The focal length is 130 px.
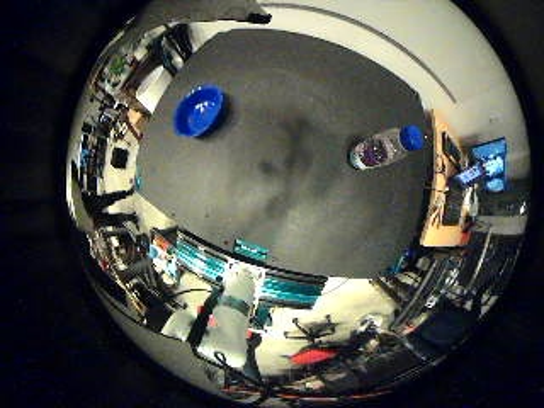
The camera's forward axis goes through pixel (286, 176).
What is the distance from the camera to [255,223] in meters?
0.315

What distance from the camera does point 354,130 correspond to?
371 mm

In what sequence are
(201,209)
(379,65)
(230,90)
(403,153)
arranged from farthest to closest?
(379,65) → (230,90) → (201,209) → (403,153)

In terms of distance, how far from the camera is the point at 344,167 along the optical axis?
1.150ft

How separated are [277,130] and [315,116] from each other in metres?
0.120

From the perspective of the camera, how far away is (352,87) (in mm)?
403

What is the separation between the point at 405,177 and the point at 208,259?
776 mm

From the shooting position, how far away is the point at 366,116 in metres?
0.384

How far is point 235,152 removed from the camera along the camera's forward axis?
34.1 cm

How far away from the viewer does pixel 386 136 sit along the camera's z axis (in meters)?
0.196

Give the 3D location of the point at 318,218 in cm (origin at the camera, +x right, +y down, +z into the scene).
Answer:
(6.1, 12.4, 32.7)

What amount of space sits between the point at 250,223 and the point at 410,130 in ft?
1.290

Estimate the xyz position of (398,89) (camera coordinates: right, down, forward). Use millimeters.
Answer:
(488, -388, 437)

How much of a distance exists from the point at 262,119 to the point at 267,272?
507mm

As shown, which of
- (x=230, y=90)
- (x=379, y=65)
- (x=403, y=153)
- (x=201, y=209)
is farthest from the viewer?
(x=379, y=65)

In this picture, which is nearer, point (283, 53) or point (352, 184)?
point (352, 184)

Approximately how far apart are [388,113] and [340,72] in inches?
9.55

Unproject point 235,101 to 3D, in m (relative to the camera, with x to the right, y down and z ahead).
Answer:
(-0.196, -0.228, 0.366)

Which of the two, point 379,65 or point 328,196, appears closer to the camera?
point 328,196

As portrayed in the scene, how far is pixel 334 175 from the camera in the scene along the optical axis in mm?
345

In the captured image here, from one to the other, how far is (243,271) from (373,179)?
516mm

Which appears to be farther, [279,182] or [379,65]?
[379,65]

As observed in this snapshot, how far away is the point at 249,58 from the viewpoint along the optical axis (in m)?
0.400
